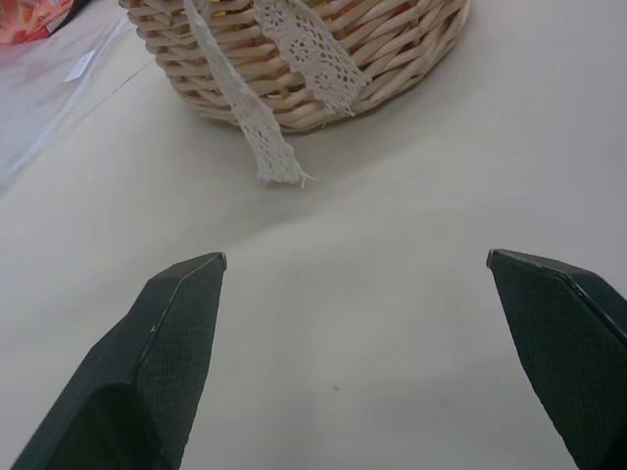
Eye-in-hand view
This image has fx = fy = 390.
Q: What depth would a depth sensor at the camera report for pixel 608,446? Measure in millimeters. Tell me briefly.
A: Maybe 62 millimetres.
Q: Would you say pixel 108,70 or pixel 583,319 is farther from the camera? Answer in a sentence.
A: It would be pixel 108,70.
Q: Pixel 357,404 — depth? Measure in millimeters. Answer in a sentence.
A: Pixel 357,404 sits about 118 millimetres away.
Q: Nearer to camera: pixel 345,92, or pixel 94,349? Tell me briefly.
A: Pixel 94,349, I think.
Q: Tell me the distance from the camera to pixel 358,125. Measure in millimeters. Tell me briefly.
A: Approximately 204 millimetres.
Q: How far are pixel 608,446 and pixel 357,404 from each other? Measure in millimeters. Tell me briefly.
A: Around 68 millimetres.
